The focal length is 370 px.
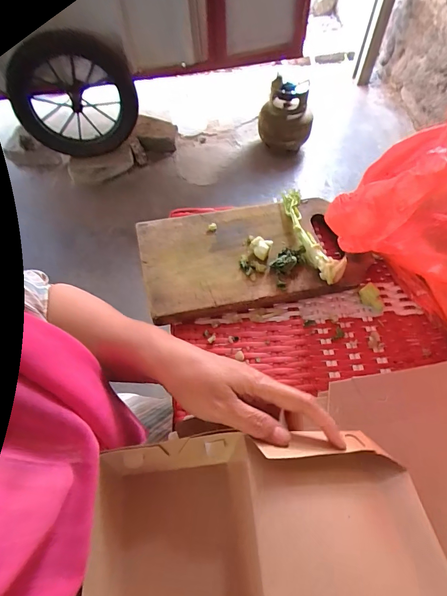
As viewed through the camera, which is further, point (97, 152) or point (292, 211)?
point (97, 152)

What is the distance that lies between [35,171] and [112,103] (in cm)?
49.2

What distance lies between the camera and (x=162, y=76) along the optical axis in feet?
5.530

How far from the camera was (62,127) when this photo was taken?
148.9cm

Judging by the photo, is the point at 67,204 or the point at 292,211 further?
the point at 67,204

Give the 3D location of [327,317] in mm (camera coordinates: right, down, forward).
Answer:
(123, 24, 434)

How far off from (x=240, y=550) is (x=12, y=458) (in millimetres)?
179

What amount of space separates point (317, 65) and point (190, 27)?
1.040 metres

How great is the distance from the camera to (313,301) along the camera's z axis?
44.4 cm

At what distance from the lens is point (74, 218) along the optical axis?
1.754m

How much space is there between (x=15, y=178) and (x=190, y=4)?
1.028 m

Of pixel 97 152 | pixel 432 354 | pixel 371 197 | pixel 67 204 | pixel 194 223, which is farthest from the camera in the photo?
pixel 67 204

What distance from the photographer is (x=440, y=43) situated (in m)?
1.777

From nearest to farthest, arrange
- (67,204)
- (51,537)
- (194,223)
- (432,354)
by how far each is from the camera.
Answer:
(51,537)
(432,354)
(194,223)
(67,204)

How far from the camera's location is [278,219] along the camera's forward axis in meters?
0.489

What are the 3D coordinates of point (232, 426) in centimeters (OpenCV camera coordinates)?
(0.7, 9.9, 28.4)

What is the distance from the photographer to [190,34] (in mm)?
1374

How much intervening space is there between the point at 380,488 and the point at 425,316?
22.6cm

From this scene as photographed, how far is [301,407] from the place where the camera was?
11.35 inches

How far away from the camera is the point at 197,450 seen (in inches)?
11.72

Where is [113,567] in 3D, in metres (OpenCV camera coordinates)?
(-0.082, 0.201, 0.276)

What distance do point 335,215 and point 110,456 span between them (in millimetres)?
319

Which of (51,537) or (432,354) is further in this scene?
(432,354)
